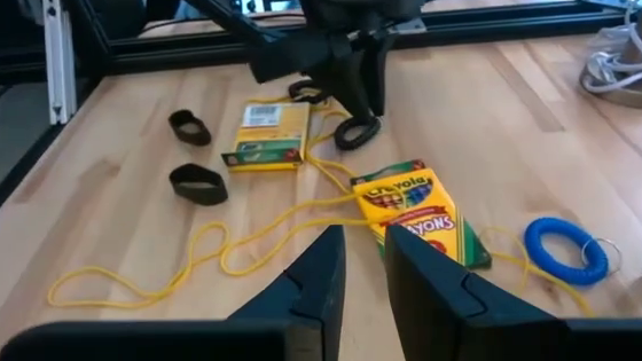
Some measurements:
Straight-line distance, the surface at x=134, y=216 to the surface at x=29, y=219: 10 cm.
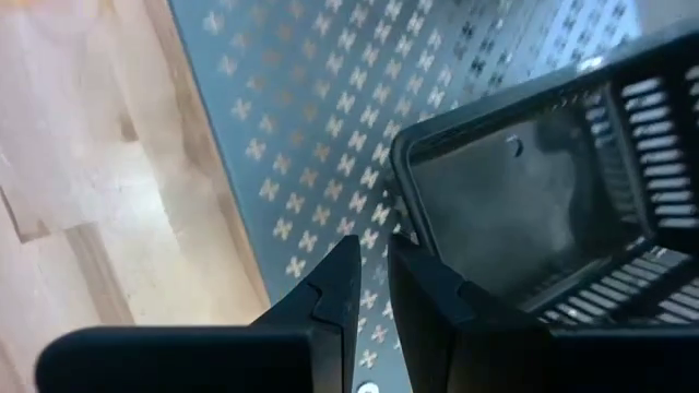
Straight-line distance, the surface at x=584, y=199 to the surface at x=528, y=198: 4 cm.
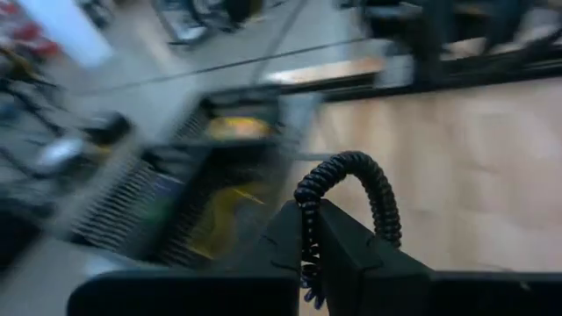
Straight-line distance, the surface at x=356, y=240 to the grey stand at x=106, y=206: 35 cm.
